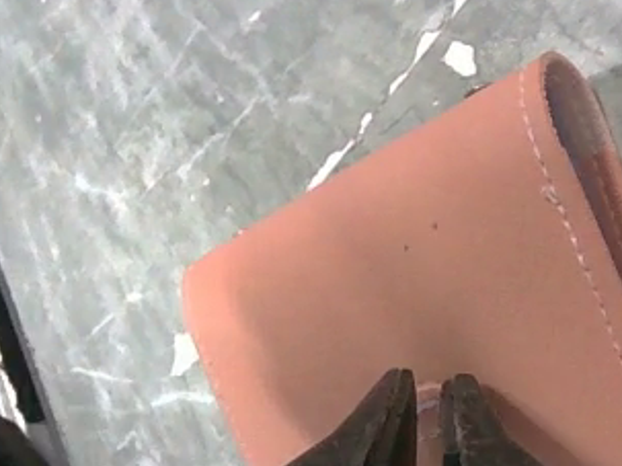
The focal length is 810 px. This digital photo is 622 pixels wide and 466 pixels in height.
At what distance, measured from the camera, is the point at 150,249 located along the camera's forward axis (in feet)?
0.90

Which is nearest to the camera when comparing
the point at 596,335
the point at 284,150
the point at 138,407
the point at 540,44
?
the point at 596,335

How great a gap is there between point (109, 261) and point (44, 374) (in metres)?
0.09

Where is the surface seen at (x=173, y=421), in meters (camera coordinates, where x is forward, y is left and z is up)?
(0.273, 0.044, -0.062)

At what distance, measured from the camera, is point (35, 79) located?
33.5 centimetres

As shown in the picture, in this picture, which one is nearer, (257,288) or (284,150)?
(257,288)

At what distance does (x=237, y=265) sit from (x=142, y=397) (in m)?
0.13

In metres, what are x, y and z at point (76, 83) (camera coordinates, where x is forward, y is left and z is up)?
(0.307, 0.080, 0.052)

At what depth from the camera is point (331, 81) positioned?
7.74 inches

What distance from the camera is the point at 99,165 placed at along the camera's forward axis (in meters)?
0.30

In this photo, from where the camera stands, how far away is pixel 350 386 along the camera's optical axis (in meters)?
0.16

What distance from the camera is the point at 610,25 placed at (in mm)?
136

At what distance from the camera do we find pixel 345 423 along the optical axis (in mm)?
116

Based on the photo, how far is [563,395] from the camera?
0.13 meters

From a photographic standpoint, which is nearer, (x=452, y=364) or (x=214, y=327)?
(x=452, y=364)

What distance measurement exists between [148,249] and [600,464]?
0.18m

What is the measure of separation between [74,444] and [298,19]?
212 millimetres

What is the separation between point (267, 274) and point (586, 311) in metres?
0.07

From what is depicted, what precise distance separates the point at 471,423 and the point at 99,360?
0.23 meters

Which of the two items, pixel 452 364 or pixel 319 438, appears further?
pixel 319 438

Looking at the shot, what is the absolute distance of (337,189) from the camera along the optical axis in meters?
0.15

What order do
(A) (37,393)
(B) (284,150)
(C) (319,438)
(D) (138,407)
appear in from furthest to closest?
(A) (37,393) > (D) (138,407) > (B) (284,150) > (C) (319,438)

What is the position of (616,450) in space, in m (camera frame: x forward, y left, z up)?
(0.125, -0.050, -0.036)
